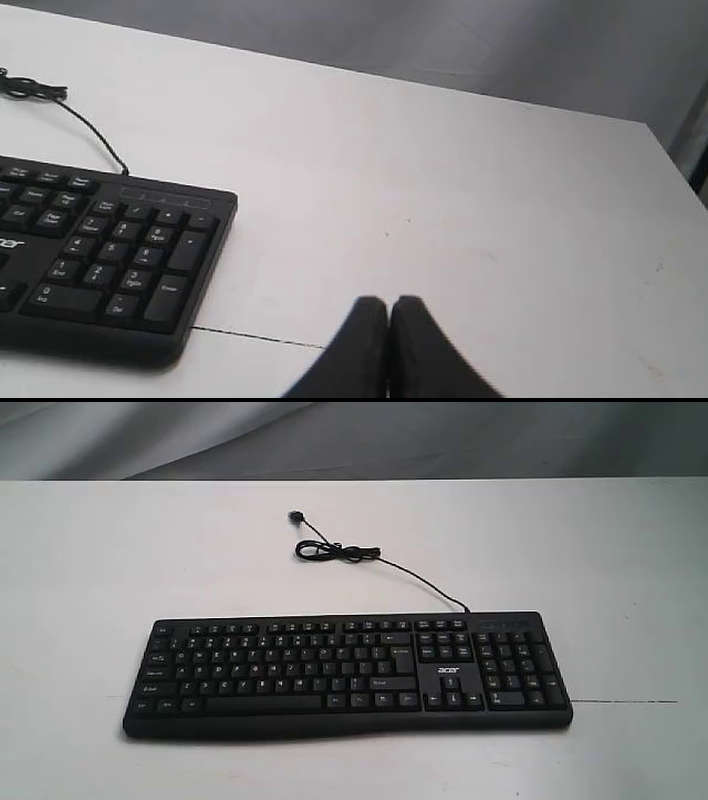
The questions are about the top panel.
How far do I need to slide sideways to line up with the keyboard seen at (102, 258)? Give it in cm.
15.4 cm left
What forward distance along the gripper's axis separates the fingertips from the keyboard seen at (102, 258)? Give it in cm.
about 19.9 cm
